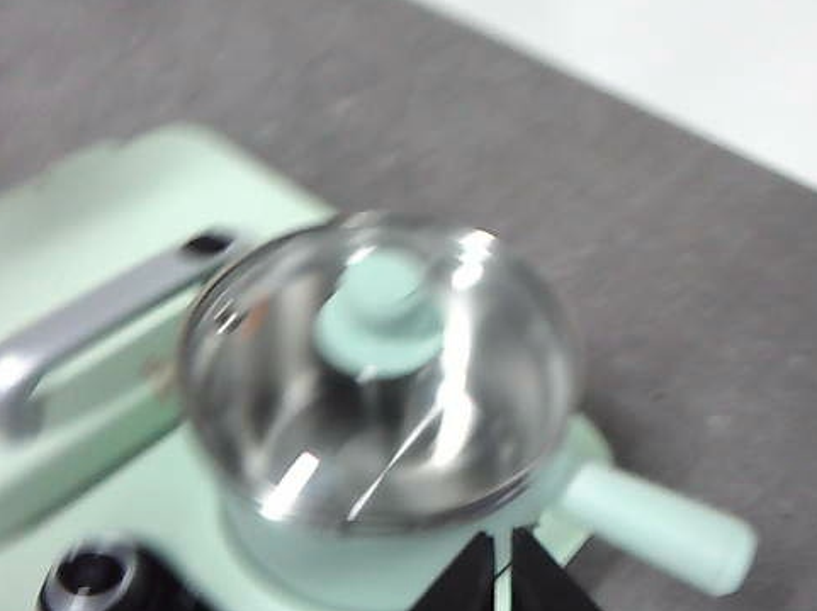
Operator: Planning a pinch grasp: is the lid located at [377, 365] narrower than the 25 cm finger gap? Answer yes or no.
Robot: yes
